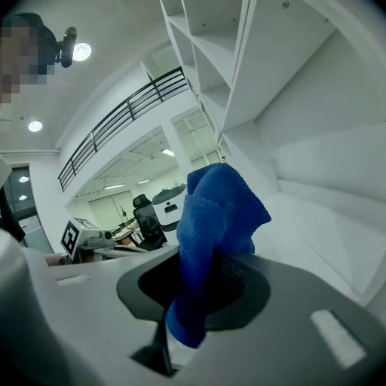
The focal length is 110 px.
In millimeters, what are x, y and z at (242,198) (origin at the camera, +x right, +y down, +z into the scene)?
(45, 5, 100)

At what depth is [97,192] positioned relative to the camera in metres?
3.774

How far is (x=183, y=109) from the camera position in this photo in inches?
73.27

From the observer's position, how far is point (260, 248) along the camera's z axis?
327mm

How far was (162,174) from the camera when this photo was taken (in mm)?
4351

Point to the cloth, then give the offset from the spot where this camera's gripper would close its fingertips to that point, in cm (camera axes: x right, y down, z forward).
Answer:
(214, 234), offset (1.8, -1.7, -2.7)

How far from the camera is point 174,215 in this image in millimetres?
1396

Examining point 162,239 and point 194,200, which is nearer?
point 194,200

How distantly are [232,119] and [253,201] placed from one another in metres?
0.568

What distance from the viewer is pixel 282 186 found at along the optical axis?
0.591m

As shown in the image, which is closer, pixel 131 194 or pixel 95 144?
pixel 95 144

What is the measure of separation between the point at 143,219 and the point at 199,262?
198.5 centimetres

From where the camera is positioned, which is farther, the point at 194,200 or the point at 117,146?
the point at 117,146

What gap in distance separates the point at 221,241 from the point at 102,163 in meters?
3.333

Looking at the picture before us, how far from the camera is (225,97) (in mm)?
576

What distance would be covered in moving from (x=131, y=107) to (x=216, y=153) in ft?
13.054

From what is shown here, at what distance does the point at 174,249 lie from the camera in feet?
0.283

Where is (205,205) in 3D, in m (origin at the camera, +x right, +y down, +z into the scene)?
(0.010, 0.010, 0.088)
